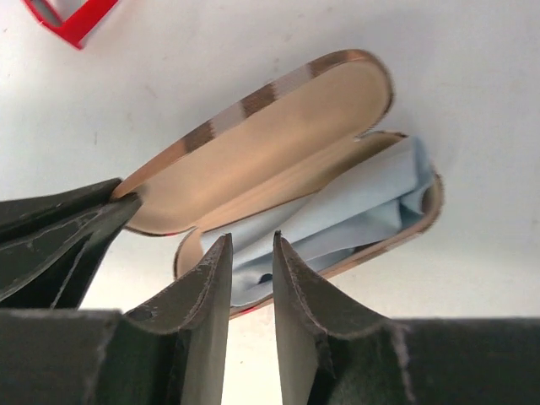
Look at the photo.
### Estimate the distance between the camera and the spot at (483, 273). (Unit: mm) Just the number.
187

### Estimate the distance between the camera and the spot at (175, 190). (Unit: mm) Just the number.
209

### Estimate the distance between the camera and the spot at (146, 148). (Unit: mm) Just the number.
275

